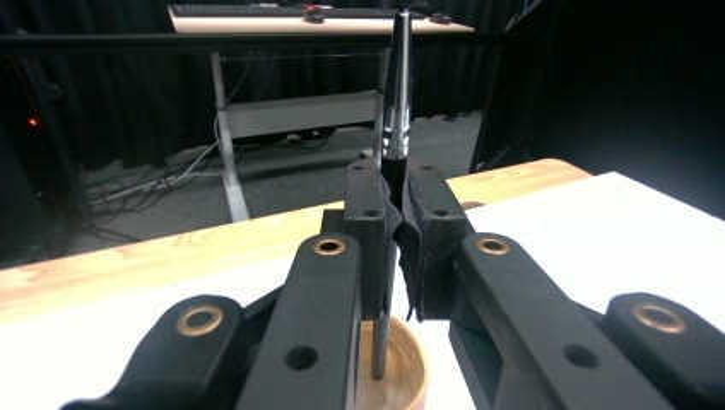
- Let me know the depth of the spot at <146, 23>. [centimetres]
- 158 cm
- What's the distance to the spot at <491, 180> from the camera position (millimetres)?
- 543 mm
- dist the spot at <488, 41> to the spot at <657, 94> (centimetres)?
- 51 cm
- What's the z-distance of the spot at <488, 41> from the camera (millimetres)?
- 1224 mm
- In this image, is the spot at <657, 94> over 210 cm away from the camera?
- no
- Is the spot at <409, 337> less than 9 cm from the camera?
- no
